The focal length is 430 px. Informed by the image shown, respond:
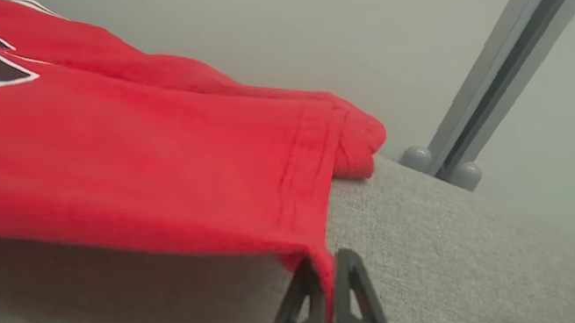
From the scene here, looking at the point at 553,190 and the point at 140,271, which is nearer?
the point at 140,271

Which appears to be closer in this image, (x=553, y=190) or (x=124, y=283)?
(x=124, y=283)

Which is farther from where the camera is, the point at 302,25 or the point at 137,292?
the point at 302,25

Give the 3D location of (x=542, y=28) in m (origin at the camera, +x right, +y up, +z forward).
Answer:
(0.273, 0.143, 0.468)

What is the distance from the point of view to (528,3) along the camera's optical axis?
45.9cm

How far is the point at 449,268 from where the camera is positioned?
0.206 metres

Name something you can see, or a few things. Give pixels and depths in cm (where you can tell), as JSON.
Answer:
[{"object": "hem", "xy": [310, 184]}, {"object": "metal post", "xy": [517, 43], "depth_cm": 48.2}]

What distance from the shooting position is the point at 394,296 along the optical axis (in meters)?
0.181

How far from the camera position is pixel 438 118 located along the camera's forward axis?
1.810 feet

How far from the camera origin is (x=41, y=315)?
13.8 cm

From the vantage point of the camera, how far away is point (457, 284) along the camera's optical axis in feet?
0.649

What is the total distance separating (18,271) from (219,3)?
1.539ft

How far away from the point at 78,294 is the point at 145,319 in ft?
0.077

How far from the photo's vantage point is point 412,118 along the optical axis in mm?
562

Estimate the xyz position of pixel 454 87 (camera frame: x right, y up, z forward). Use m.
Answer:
(0.201, 0.089, 0.526)

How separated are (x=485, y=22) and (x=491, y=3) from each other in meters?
0.019

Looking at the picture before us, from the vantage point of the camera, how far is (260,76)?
59.5 centimetres

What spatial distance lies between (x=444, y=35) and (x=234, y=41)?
0.839 feet
